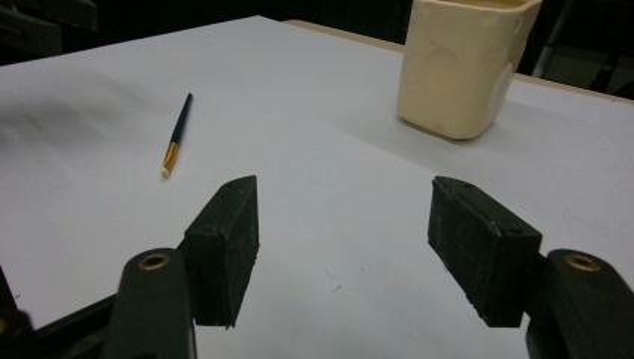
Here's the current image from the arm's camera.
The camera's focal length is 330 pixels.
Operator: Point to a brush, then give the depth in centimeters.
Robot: [177, 135], 29 centimeters
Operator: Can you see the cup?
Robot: yes
